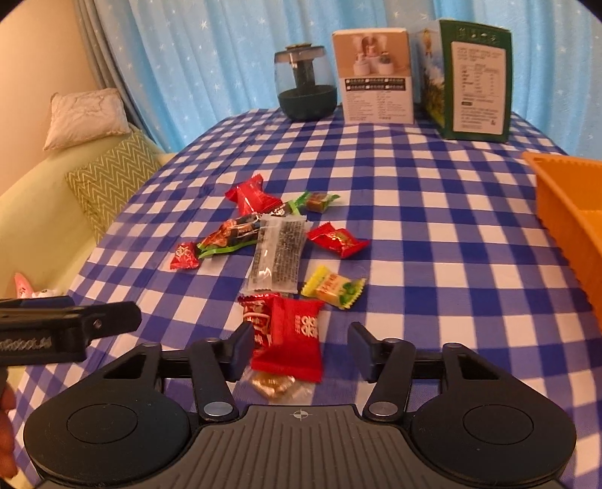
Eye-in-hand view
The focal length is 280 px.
Q: what depth is the bigger red pouch located at [252, 196] at
A: It's about 30.8 centimeters away.
Q: What is the distance between the camera and the checked tablecloth located at [433, 233]?
A: Looks like 25.0 centimeters.
Q: Which is farther from the spot the photo was taken from, the red packet located at [292, 339] or the yellow candy located at [333, 288]?
A: That would be the yellow candy.
Q: Which has more distance from the camera: the point at [522, 221] or the point at [272, 167]?
A: The point at [272, 167].
